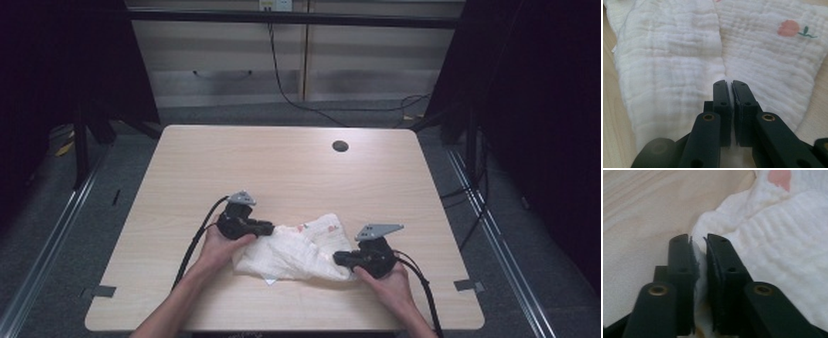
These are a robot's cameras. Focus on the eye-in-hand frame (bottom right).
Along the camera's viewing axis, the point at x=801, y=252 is 12.8cm out.
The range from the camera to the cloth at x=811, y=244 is 13.6cm.
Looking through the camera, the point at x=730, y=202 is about 13.7cm away.
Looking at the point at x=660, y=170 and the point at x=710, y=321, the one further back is the point at x=660, y=170.
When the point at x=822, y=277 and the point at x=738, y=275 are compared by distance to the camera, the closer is the point at x=738, y=275.
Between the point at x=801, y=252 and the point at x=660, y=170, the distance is 9.3cm.
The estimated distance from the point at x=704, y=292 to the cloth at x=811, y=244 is 7.4cm.
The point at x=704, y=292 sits 9.1cm from the camera.
